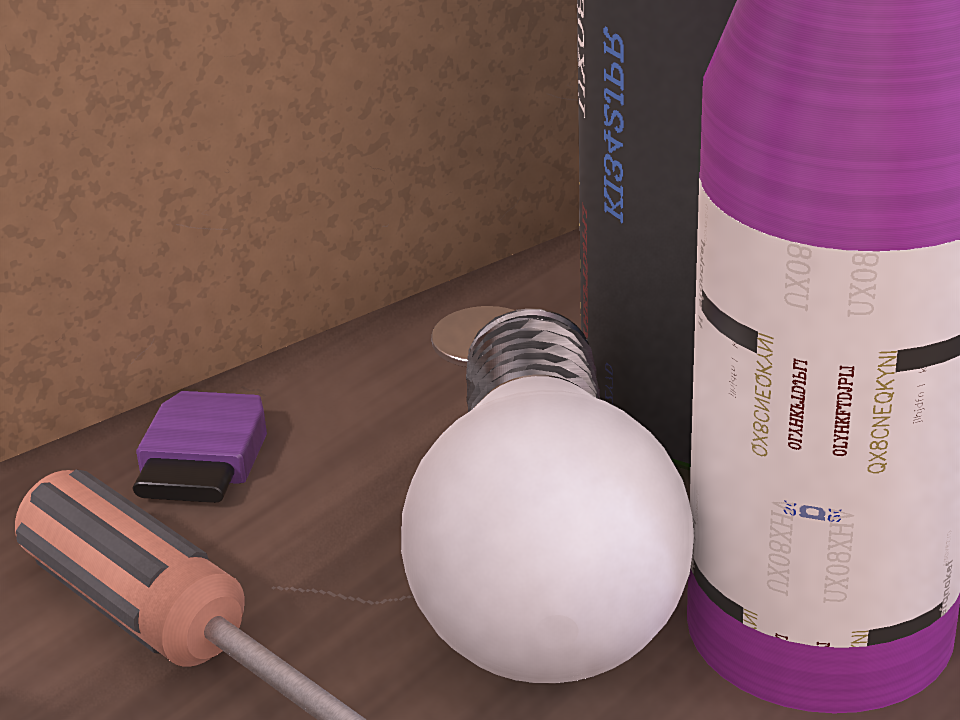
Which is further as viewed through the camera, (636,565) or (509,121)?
(509,121)

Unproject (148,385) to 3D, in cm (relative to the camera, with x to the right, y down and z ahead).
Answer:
(-7.4, 0.6, 38.7)

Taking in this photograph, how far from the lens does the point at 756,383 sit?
0.884ft

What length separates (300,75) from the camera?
14.83 inches

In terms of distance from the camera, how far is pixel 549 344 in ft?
1.089

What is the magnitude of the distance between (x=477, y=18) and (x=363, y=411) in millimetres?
95

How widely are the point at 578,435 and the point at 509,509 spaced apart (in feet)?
0.057

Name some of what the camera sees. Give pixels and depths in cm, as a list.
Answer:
- bulb (544, 514): 27.7 cm

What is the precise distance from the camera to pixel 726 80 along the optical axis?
0.254 m

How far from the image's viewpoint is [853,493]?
0.273 metres

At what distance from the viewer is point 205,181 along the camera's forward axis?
0.373m

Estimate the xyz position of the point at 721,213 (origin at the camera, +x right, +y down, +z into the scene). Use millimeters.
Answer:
(36, -22, 262)

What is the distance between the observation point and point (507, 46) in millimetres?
409

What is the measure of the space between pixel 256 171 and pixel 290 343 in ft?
0.150

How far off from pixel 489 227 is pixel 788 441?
6.74 inches

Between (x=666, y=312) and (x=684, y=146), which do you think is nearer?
(x=684, y=146)

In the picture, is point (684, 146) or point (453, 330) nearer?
point (684, 146)

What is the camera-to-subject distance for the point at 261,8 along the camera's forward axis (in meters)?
0.364
